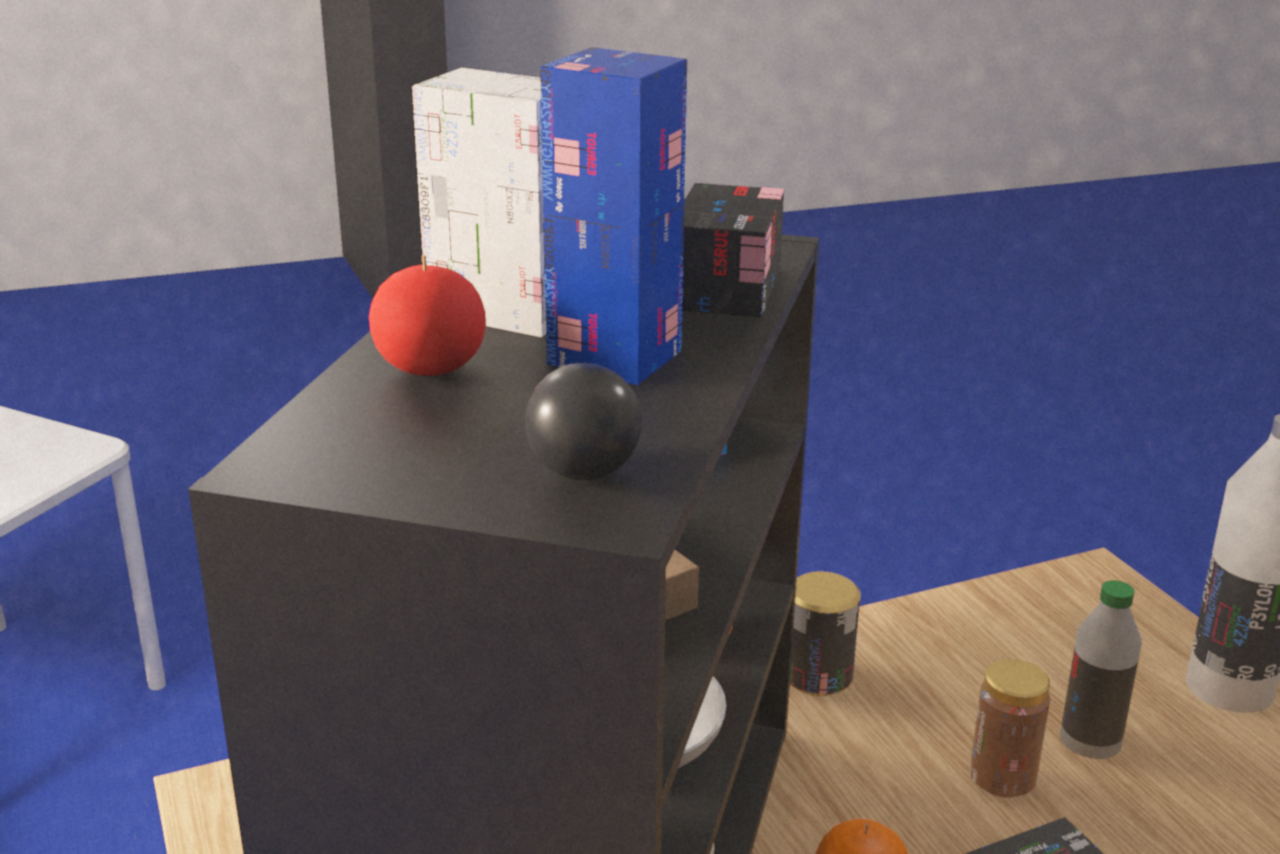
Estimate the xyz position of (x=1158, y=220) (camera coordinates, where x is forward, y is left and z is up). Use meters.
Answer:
(4.805, -1.715, 0.683)

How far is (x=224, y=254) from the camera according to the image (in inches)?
169.93

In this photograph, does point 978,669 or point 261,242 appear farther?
point 261,242

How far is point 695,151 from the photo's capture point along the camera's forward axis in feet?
15.295

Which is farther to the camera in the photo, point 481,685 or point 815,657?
point 815,657

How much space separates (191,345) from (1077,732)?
2.931 metres

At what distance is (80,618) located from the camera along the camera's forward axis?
8.790ft

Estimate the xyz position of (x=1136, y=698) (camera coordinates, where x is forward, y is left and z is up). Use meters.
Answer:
(1.504, -0.514, -0.281)

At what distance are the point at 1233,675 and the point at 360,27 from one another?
285.5cm

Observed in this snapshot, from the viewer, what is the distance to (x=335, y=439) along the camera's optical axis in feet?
2.890

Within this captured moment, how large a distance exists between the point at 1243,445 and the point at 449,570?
9.680 ft

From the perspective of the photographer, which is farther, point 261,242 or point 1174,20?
point 1174,20

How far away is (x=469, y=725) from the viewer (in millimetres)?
844

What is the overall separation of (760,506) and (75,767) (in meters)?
1.595

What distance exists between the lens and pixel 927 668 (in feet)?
5.081

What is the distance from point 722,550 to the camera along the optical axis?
3.578ft

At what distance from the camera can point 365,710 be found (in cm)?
86.1
